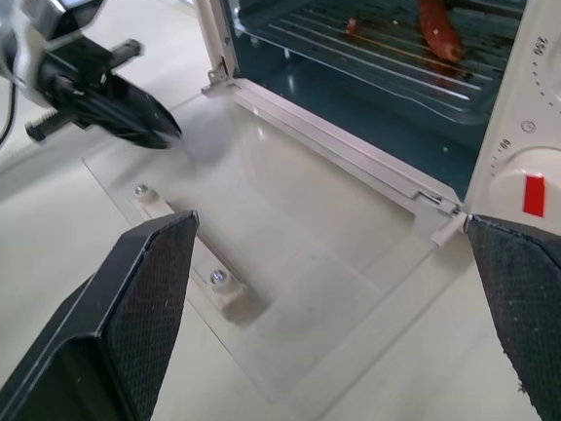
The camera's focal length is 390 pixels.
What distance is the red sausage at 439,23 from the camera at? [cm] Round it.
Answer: ~28 cm
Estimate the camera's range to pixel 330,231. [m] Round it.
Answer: ~0.27 m
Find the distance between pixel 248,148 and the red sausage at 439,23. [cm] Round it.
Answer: ~18 cm
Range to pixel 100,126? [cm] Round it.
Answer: ~29 cm
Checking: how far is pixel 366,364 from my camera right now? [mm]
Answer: ~208 mm
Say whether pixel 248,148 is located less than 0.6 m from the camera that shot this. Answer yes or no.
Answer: yes
